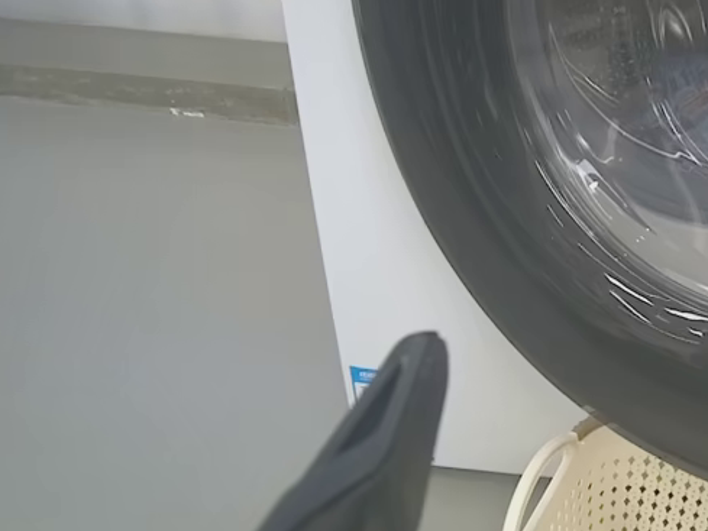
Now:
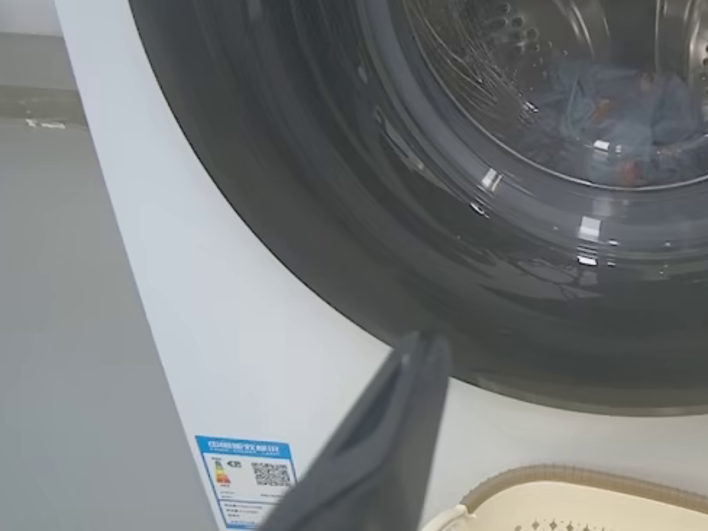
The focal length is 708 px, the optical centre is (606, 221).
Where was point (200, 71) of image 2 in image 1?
[386, 58]
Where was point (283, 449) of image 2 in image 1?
hidden
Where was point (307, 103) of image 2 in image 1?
[465, 86]
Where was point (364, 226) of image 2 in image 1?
[504, 189]
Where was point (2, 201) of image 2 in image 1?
[151, 178]
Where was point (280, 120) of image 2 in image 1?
[443, 100]
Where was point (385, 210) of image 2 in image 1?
[522, 176]
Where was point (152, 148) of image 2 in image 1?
[335, 122]
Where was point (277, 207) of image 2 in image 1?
[436, 171]
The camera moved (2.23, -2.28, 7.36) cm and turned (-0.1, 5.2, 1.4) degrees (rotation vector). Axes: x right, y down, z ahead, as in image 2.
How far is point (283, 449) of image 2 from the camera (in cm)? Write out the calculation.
In image 1: hidden, so can't triangulate
Estimated depth: about 50.5 cm
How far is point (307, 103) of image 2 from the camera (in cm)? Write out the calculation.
In image 1: (465, 86)
Lens distortion: small
Corrected for the turn = (465, 86) rotated by (0.1, -5.2, -1.4) degrees = (393, 86)
Disparity in x = 393 - 307 = 86 px
Pixels from centre = 393 - 606 = -213 px
Depth = (focal length * move right - pixels from centre * move ahead) / disparity = (708 * 2.23 - (-213) * 7.36) / 86 = (1578.84 - (-1567.68)) / 86 = 3146.52 / 86 = 36.6 cm
